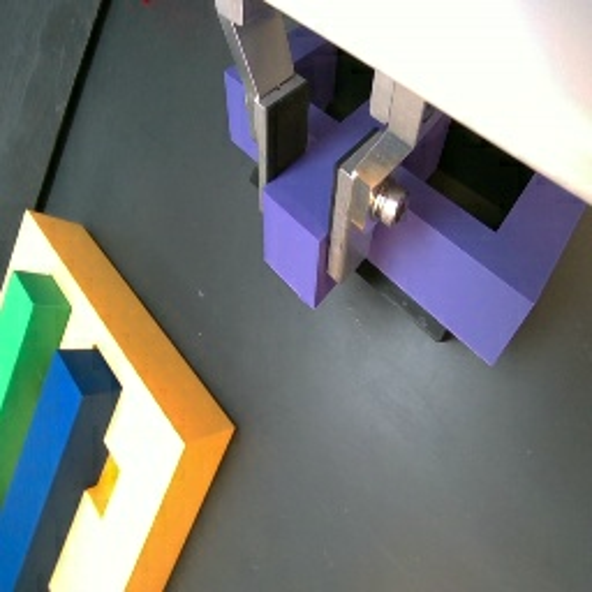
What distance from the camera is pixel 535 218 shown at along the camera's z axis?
0.502 ft

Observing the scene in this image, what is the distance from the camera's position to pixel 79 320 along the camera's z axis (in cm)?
26.6

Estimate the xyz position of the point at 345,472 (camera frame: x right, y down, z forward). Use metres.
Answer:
(0.035, 0.080, 0.221)

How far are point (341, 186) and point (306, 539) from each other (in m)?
0.178

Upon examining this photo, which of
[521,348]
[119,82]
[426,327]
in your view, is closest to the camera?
[426,327]

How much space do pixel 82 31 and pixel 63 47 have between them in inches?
0.87

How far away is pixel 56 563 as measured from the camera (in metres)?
0.264

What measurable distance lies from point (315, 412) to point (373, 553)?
6.9 centimetres

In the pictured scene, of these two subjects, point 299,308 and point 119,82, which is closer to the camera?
point 299,308

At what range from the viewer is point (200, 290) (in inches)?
11.18

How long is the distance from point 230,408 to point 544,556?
192 millimetres

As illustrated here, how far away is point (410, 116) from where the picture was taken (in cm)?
10.7

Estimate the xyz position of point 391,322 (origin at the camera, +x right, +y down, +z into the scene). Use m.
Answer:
(0.061, 0.011, 0.214)

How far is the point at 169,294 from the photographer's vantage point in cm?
29.9

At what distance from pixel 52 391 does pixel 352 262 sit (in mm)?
205

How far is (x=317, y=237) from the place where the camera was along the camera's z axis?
14.6 centimetres

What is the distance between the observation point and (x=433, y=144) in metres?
0.187

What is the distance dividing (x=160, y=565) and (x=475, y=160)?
0.920ft

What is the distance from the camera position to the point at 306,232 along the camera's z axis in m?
0.149

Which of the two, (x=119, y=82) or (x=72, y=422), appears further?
(x=119, y=82)

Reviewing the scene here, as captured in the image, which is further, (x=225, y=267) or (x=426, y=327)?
(x=225, y=267)

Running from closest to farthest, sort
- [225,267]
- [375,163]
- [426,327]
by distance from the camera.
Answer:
[375,163]
[426,327]
[225,267]

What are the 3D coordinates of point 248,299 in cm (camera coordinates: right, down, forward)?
(-2.9, 0.1, 26.2)
